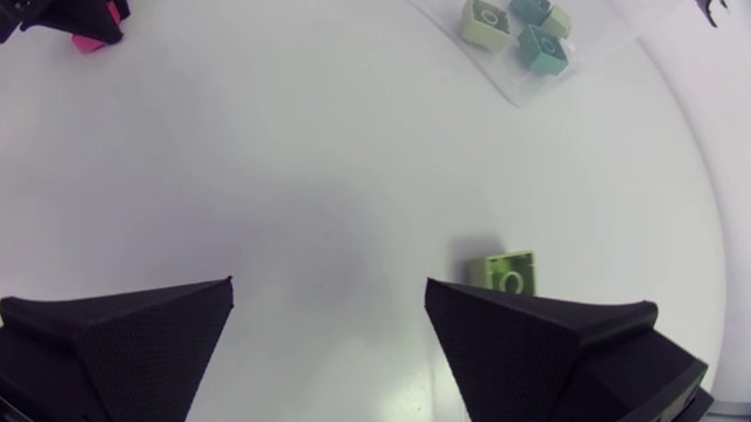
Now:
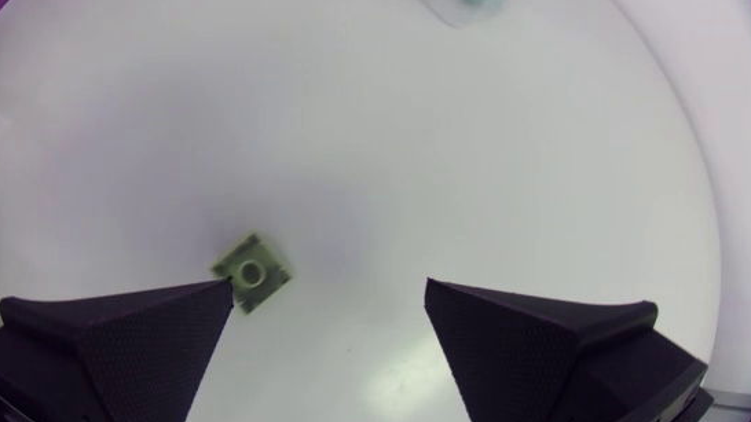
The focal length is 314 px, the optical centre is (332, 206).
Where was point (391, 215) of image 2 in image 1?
hidden
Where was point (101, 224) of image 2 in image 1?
hidden
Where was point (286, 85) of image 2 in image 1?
[345, 210]
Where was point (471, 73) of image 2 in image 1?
[539, 168]
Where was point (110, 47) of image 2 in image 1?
[91, 131]
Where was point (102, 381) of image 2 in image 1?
on the gripper
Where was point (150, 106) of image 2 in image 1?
[161, 234]
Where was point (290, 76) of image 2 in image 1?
[348, 195]
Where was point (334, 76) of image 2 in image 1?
[403, 192]
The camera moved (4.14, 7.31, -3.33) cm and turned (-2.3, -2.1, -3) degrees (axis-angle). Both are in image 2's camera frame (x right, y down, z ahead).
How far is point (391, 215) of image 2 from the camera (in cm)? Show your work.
In image 1: hidden, so can't triangulate
Estimated depth ≈ 17.6 cm
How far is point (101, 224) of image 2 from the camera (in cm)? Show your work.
In image 1: hidden, so can't triangulate
Estimated depth ≈ 16.5 cm
